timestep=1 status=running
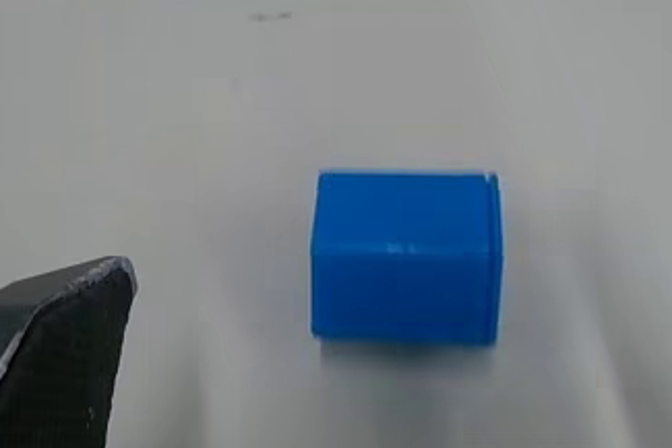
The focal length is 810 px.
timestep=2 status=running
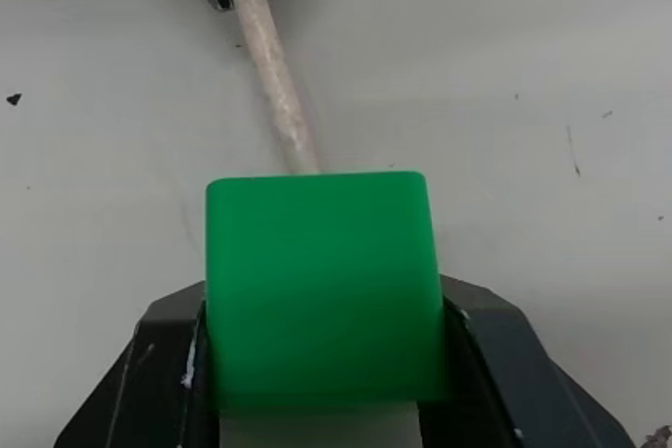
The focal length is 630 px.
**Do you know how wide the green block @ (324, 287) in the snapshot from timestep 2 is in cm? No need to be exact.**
around 3 centimetres

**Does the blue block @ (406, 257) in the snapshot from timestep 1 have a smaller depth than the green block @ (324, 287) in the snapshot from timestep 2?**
nope

